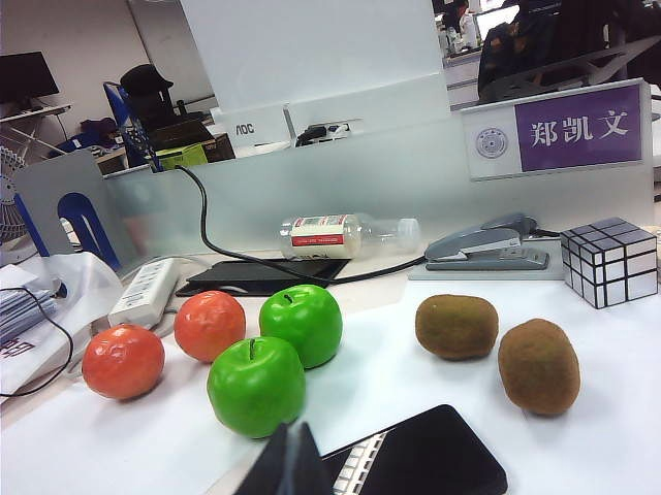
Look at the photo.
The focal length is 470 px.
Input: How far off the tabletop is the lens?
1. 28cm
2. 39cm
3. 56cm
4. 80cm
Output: 1. 28cm
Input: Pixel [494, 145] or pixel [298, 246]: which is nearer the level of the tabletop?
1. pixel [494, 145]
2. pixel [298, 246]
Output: 2. pixel [298, 246]
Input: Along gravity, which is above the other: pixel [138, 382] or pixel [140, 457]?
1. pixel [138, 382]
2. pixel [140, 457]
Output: 1. pixel [138, 382]
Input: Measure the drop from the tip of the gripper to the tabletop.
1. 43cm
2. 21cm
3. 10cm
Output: 2. 21cm
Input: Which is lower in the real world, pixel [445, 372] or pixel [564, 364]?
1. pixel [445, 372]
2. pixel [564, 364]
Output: 1. pixel [445, 372]
